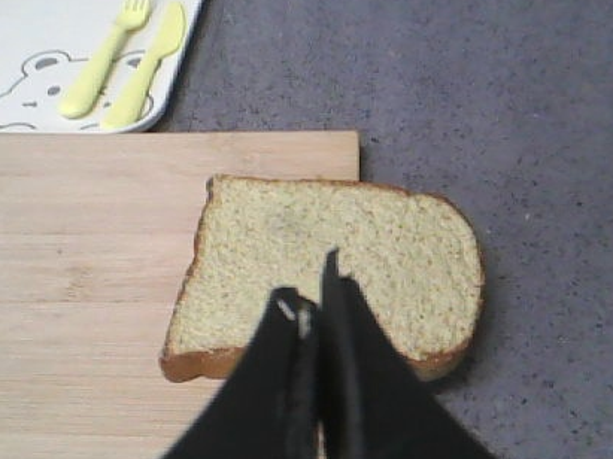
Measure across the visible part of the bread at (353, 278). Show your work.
True size ~ 14.0 cm
Opposite edges: (185, 278), (482, 278)
Size in pixels = 482 - 185 = 297 px
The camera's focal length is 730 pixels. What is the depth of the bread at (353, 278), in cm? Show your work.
Depth = focal length * true size / size in pixels = 730 * 14.0 / 297 = 34.4 cm
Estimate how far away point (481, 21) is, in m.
0.565
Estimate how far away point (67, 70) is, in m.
0.543
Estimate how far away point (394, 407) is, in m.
0.078
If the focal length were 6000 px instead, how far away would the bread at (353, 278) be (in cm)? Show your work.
Depth = focal length * true size / size in pixels = 6000 * 14.0 / 297 = 282.8 cm
